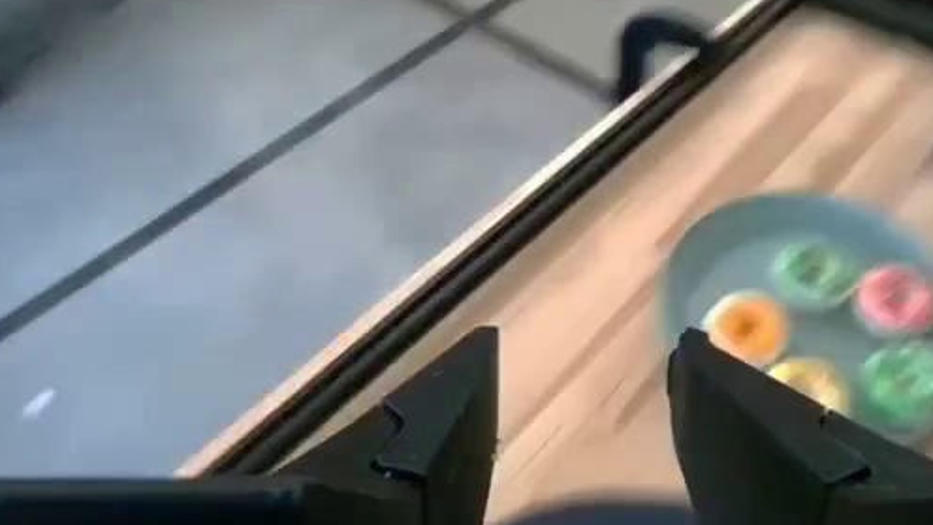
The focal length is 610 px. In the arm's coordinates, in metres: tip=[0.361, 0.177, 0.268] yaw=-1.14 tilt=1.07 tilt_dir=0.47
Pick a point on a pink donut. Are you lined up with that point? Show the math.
Pink donut: at (896, 294)
Where the gripper would land if it went straight down: below the image
Offset right in the image ≈ 0.201 m
Offset up in the image ≈ 0.178 m
Image right, in the arm's axes = (cos(yaw), sin(yaw)) = (cos(-1.14), sin(-1.14)) = (0.418, -0.909)
Image up, in the arm's axes = (-sin(yaw), cos(yaw)) = (0.909, 0.418)
Move = offset right * image right + offset up * image up = 0.201 * (0.418, -0.909) + 0.178 * (0.909, 0.418) = (0.246, -0.108) m
New position = tip + move = (0.361, 0.177) + (0.246, -0.108) = (0.607, 0.069) m
Length of the move = sqrt(0.246^2 + (-0.108)^2) = 0.269 m
Lined up (within 0.02 m)? 0.269 >= 0.02, so no
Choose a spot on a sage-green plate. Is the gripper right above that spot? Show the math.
Sage-green plate: at (725, 253)
Where the gripper would land if it went straight down: below the image
Offset right in the image ≈ 0.102 m
Offset up in the image ≈ 0.223 m
Image right, in the arm's axes = (cos(yaw), sin(yaw)) = (cos(-1.14), sin(-1.14)) = (0.418, -0.909)
Image up, in the arm's axes = (-sin(yaw), cos(yaw)) = (0.909, 0.418)
Move = offset right * image right + offset up * image up = 0.102 * (0.418, -0.909) + 0.223 * (0.909, 0.418) = (0.245, 0.000) m
New position = tip + move = (0.361, 0.177) + (0.245, 0.000) = (0.606, 0.177) m
Length of the move = sqrt(0.245^2 + 0.000^2) = 0.245 m
Lined up (within 0.02 m)? 0.245 >= 0.02, so no
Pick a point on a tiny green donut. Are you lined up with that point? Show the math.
Tiny green donut: at (817, 275)
Where the gripper would land if it went straight down: below the image
Offset right in the image ≈ 0.161 m
Offset up in the image ≈ 0.204 m
Image right, in the arm's axes = (cos(yaw), sin(yaw)) = (cos(-1.14), sin(-1.14)) = (0.418, -0.909)
Image up, in the arm's axes = (-sin(yaw), cos(yaw)) = (0.909, 0.418)
Move = offset right * image right + offset up * image up = 0.161 * (0.418, -0.909) + 0.204 * (0.909, 0.418) = (0.253, -0.061) m
New position = tip + move = (0.361, 0.177) + (0.253, -0.061) = (0.614, 0.116) m
Length of the move = sqrt(0.253^2 + (-0.061)^2) = 0.260 m
Lined up (within 0.02 m)? 0.260 >= 0.02, so no
